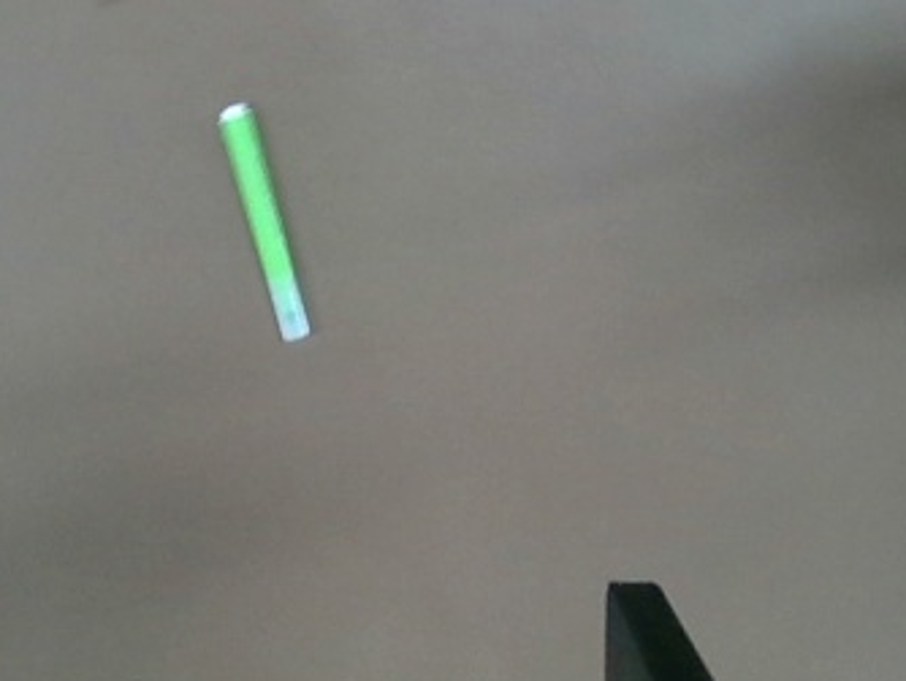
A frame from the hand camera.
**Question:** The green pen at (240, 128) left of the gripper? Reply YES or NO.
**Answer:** YES

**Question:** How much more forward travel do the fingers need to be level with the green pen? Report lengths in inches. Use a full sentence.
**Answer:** Depth-wise, along the approach, the green pen lies in front of the fingers by 16.5 inches.

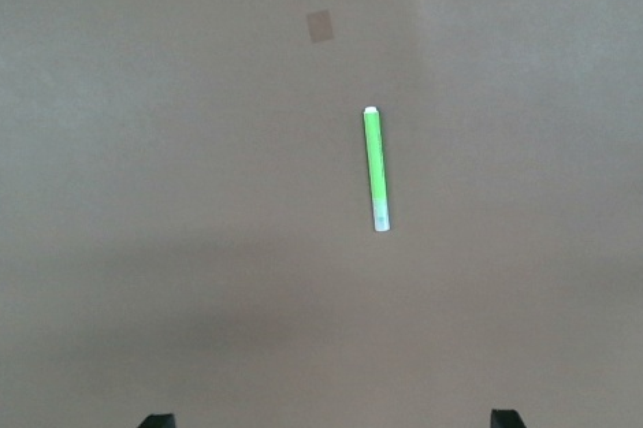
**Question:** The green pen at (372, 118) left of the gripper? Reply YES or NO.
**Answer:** NO

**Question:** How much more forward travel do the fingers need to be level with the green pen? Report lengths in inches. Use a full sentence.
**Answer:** Depth-wise, along the approach, the green pen lies in front of the fingers by 16.0 inches.

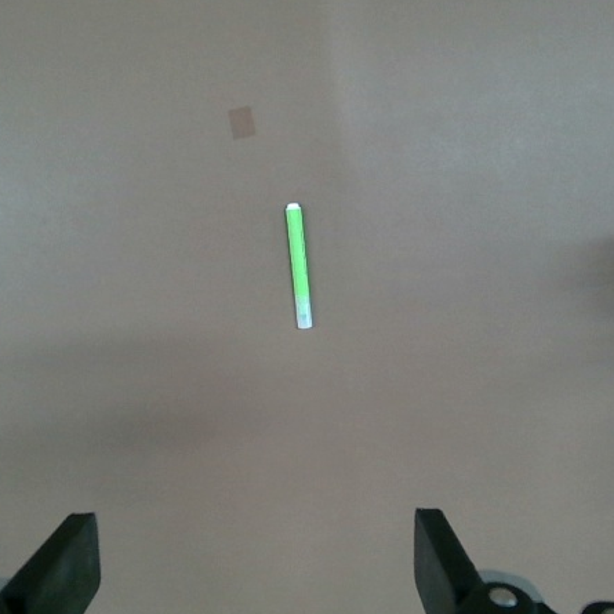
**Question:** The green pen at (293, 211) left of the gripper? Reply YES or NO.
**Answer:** NO

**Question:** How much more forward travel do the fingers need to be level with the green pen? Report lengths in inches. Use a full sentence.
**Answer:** Depth-wise, along the approach, the green pen lies in front of the fingers by 16.0 inches.

